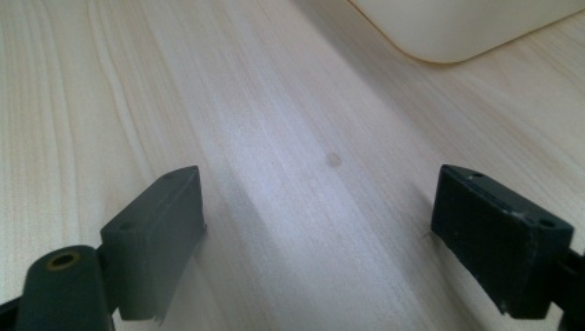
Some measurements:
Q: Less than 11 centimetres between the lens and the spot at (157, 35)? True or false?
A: False.
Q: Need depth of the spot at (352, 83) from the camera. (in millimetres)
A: 134 millimetres.
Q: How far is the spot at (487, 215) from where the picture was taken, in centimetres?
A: 6.6 centimetres.
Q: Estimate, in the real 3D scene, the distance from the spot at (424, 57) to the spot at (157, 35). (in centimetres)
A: 13.1 centimetres.
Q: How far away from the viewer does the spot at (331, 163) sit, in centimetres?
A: 11.5 centimetres.
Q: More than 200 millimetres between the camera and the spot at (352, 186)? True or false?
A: False.
